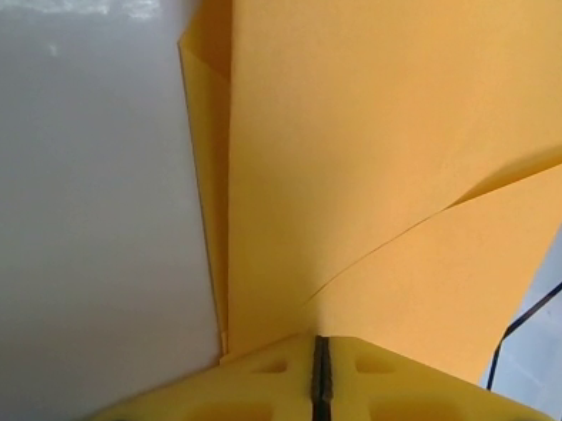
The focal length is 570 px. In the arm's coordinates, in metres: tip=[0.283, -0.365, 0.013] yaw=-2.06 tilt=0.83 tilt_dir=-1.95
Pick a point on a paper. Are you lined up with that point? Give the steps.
Paper: at (407, 154)
Going straight down, the gripper lands at: (307, 353)
Error right in the picture ≈ 0.022 m
Error up in the picture ≈ 0.031 m
Picture right, in the arm's axes = (cos(yaw), sin(yaw)) = (cos(-2.06), sin(-2.06)) = (-0.470, -0.883)
Picture up, in the arm's axes = (-sin(yaw), cos(yaw)) = (0.883, -0.470)
Move = error right · picture right + error up · picture up = 0.022 · (-0.470, -0.883) + 0.031 · (0.883, -0.470) = (0.017, -0.034) m
Target = tip + move = (0.283, -0.365) + (0.017, -0.034) = (0.300, -0.399) m
Length of the move = √(0.017² + (-0.034)²) = 0.038 m
Lined up (within 0.02 m)? 0.038 ≥ 0.02, so no
